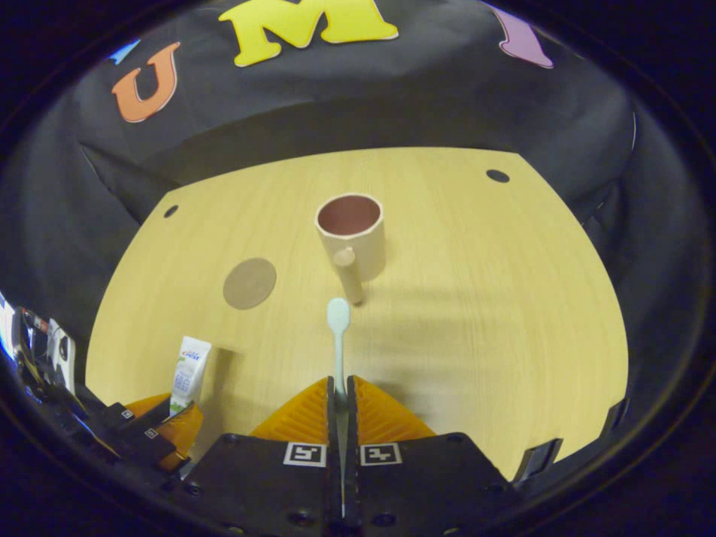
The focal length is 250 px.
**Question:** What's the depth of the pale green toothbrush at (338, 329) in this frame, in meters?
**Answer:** The depth is 0.147 m.

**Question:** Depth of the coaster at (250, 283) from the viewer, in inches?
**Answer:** Somewhere near 12.8 in.

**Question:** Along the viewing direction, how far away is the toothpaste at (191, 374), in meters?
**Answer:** I'd say 0.179 m.

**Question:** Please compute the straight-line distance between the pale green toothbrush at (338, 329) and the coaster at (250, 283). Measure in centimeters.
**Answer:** ~22.9 cm

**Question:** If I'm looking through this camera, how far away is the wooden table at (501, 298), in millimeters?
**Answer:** Around 261 mm.

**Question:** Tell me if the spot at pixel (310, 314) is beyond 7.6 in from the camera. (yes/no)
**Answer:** yes

